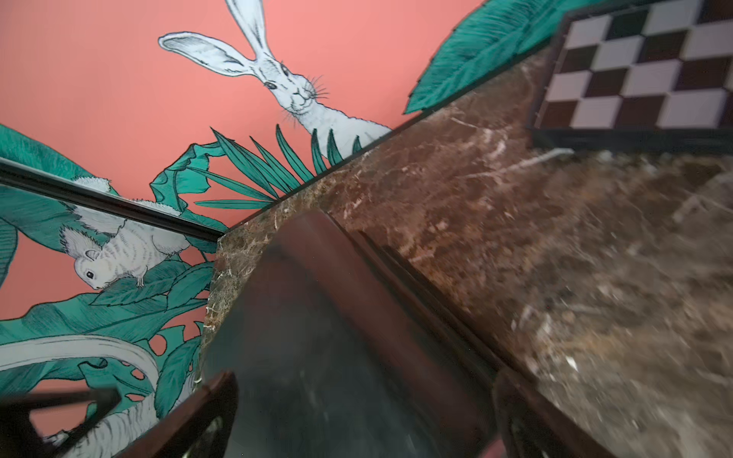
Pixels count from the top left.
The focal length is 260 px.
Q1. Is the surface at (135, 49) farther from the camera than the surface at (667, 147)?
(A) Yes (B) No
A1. (A) Yes

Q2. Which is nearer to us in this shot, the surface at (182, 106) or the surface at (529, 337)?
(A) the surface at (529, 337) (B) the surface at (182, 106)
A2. (A) the surface at (529, 337)

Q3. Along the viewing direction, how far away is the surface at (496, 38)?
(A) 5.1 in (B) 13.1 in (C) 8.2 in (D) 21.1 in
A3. (B) 13.1 in

